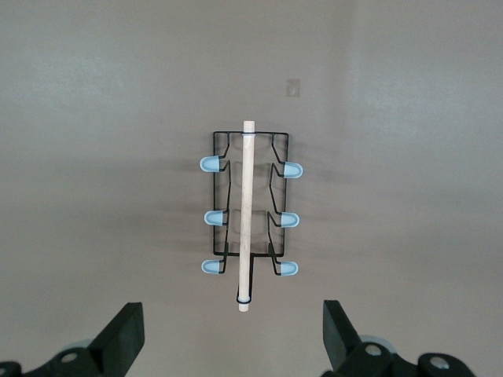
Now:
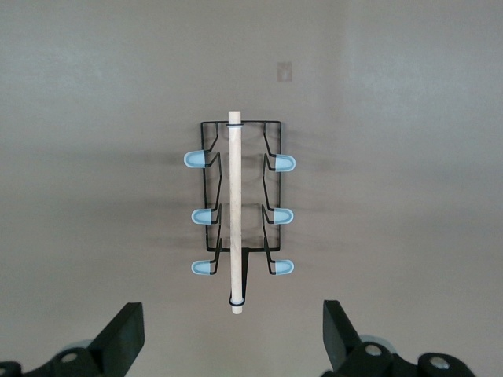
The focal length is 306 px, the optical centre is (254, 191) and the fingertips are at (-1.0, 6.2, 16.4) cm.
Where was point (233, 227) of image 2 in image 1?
[243, 228]
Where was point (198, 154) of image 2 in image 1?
[213, 159]
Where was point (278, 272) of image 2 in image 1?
[283, 273]
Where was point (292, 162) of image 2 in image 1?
[300, 170]
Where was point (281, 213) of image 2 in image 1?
[288, 217]
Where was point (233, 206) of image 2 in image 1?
[244, 208]
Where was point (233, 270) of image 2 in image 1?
[242, 269]
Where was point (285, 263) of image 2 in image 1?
[290, 265]
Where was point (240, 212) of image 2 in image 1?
[250, 214]
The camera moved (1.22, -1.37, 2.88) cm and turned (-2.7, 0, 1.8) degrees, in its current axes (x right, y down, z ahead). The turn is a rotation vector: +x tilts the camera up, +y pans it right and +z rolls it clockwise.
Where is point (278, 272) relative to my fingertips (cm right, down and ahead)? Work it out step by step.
Same point in image 1: (283, 273)
Lens distortion: small
With the camera's turn undone = (283, 273) rotated by (2.7, 0, -1.8) degrees = (285, 257)
Shift in y = 257 − 272 = -15 px
Pixels from centre = 257 − 191 = 66 px
Depth = (focal length × move down − pixels from centre × move ahead) / shift = (306 × (-1.37) − 66 × 2.88) / (-15) = (-419.22 − 190.08) / (-15) = -609.3 / (-15) = 40.6 cm
Right of the camera = (x − centre x) × depth / focal length = (278 − 254) × 40.6 / 306 = 3.2 cm
Down from the camera = (y − centre y) × depth / focal length = (272 − 191) × 40.6 / 306 = 10.7 cm
From the fingertips = (right, down, depth) − fingertips = (3.2, 10.7, 40.6) − (-1.0, 6.2, 16.4) = (4.2, 4.5, 24.2) cm
Would the fingertips close on that exact spot? no
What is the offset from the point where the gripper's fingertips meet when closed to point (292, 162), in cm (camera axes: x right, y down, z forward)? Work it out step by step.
Same point in image 1: (300, 170)
Lens distortion: small
With the camera's turn undone = (300, 170) rotated by (2.7, 0, -1.8) degrees = (299, 154)
Shift in y = 154 − 162 = -8 px, too small to triangulate
Depth ≈ 36.9 cm
Right of the camera = (x − centre x) × depth / focal length = (292 − 254) × 36.9 / 306 = 4.6 cm
Down from the camera = (y − centre y) × depth / focal length = (162 − 191) × 36.9 / 306 = -3.5 cm
From the fingertips = (right, down, depth) − fingertips = (4.6, -3.5, 36.9) − (-1.0, 6.2, 16.4) = (5.6, -9.7, 20.5) cm
Would the fingertips close on that exact spot? no
